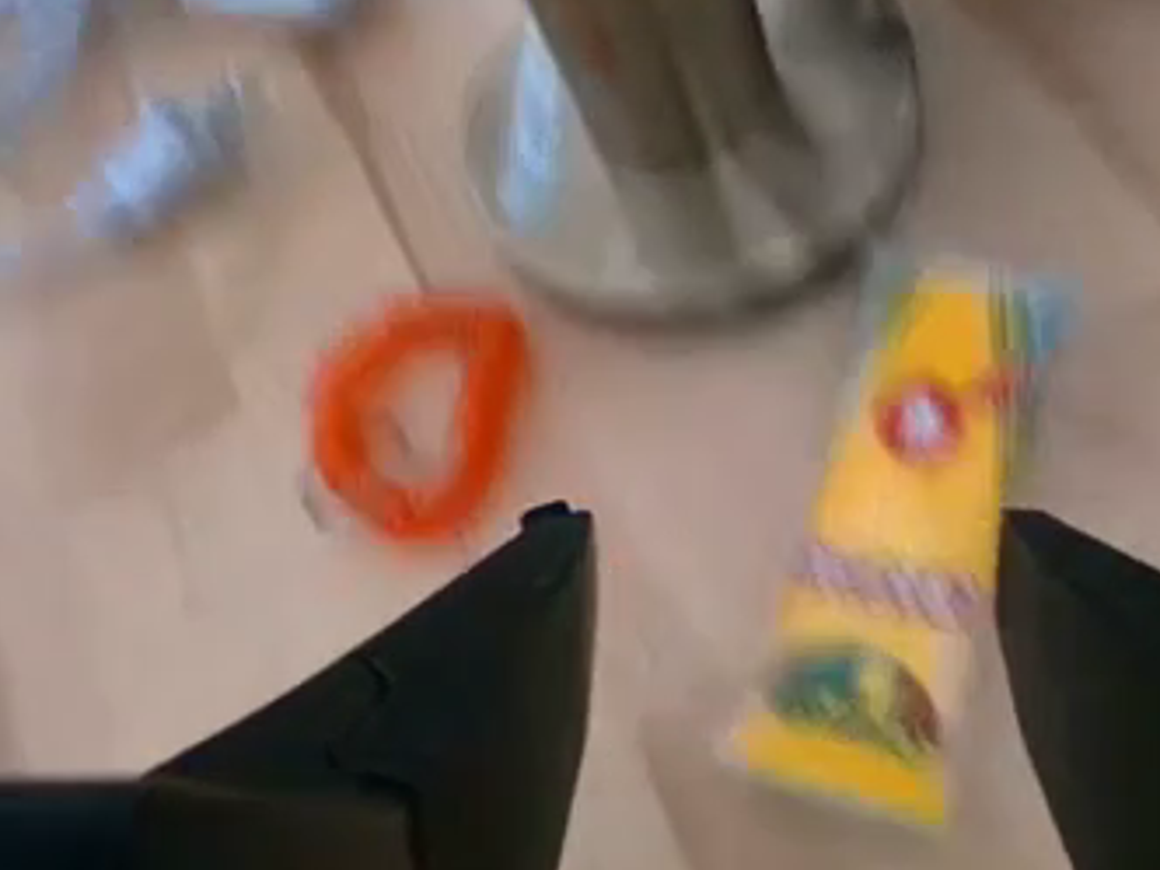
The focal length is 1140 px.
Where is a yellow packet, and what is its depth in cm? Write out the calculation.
Location: (903, 539)
Endpoints: (830, 800), (983, 265)
Apparent span = √((983 − 830)² + (800 − 265)²) = 556 px
Physical span ≈ 9.4 cm
Distance = focal length × physical span ÷ apparent span = 1140 × 9.4 ÷ 556 = 19.3 cm
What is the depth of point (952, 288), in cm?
20.1
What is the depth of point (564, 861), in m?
0.189
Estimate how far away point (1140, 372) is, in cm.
20.4
